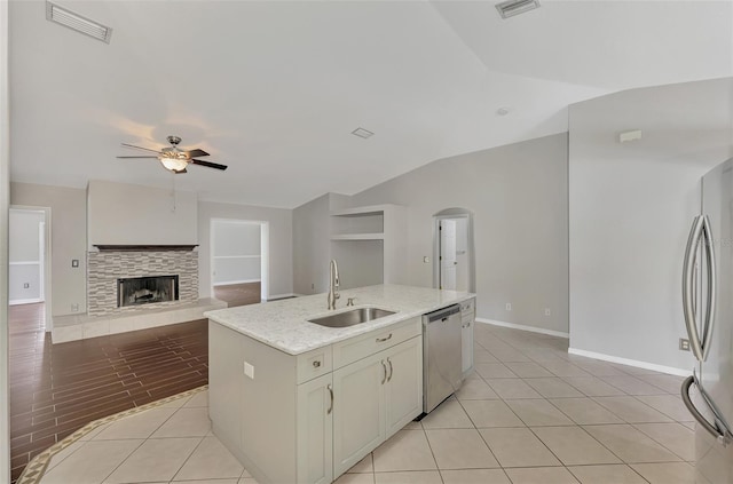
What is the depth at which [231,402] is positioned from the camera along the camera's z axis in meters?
2.04

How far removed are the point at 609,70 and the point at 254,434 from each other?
4482 millimetres

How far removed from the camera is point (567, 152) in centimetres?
449

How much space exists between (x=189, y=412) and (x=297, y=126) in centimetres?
350

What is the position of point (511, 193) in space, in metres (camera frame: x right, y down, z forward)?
(2.44, -0.81, 5.11)

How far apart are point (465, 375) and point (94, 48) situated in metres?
4.38

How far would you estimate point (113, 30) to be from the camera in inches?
92.9

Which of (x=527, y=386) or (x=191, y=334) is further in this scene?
(x=191, y=334)

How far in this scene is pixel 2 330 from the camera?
0.59 meters

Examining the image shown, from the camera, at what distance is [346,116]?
13.6ft

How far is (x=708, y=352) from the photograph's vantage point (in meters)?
1.37

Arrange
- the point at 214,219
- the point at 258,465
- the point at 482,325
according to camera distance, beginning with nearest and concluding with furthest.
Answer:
the point at 258,465 → the point at 482,325 → the point at 214,219

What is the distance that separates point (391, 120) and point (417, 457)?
158 inches

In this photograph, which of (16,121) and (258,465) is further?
(16,121)

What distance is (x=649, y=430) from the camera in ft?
7.66

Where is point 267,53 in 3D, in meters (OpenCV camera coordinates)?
(-0.92, -1.75, 2.81)

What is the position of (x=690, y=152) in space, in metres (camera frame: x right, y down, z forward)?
(3.40, -0.94, 3.19)

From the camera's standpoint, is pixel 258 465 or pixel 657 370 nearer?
pixel 258 465

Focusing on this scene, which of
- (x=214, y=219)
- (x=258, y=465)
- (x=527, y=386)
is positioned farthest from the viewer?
(x=214, y=219)

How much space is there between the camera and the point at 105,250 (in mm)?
4980

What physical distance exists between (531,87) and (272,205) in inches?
238

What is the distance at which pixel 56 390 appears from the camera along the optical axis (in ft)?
9.65

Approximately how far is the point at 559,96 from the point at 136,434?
5452 mm
